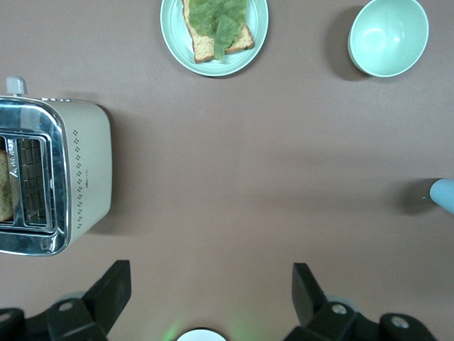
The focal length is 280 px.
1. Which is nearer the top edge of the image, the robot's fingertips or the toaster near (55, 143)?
The toaster near (55, 143).
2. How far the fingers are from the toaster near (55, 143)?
35.9 cm.
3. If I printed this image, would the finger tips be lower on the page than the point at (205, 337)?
No.
